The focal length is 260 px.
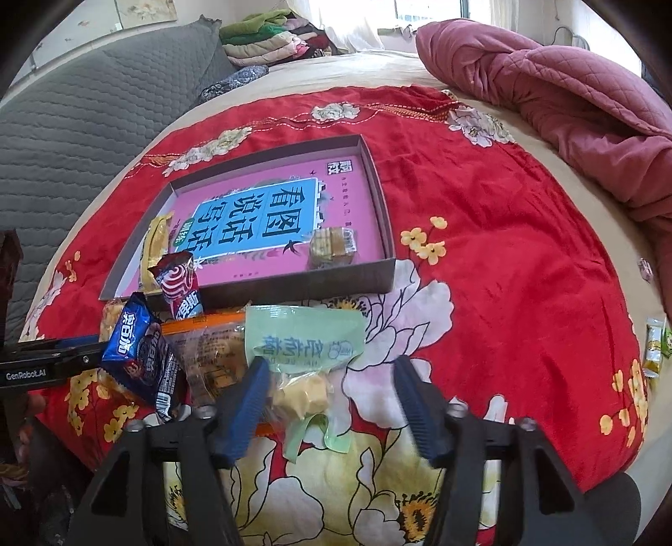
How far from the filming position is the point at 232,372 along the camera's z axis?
0.424ft

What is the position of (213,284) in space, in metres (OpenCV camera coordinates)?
(-0.086, -0.006, 0.173)

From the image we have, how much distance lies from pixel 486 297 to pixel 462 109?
1.255 ft

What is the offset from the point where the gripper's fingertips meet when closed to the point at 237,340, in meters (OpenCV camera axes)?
(-0.055, -0.010, 0.007)

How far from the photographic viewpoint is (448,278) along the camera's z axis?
0.585 ft

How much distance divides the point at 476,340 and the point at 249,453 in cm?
15.9

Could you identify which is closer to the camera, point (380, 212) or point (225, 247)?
point (380, 212)

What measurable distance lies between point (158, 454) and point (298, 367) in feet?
0.316

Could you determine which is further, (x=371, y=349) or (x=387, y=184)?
(x=387, y=184)

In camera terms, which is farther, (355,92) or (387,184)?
(355,92)

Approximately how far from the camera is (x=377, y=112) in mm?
369

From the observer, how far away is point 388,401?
0.139 metres

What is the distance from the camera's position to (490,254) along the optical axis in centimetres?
18.9

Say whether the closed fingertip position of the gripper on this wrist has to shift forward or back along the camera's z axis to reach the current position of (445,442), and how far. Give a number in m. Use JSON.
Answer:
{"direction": "back", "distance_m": 0.068}

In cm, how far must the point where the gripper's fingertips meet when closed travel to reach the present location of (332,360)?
2.7

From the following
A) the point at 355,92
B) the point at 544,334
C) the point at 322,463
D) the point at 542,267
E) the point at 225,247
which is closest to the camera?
the point at 322,463

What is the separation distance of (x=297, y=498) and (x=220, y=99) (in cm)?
120.6

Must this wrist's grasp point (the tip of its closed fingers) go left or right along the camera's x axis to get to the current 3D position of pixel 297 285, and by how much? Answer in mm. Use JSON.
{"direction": "left", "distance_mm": 26}

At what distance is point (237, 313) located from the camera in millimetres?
157

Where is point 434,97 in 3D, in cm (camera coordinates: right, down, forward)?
(19.1, -37.1, 35.6)

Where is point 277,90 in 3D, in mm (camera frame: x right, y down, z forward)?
(-182, -671, 640)

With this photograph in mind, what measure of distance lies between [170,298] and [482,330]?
210 mm

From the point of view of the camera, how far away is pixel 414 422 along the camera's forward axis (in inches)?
3.06

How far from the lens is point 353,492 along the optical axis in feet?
0.361

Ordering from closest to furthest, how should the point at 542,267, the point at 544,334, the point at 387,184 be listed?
the point at 544,334 < the point at 542,267 < the point at 387,184

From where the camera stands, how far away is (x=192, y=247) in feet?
0.825

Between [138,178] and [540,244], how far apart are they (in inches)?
28.59
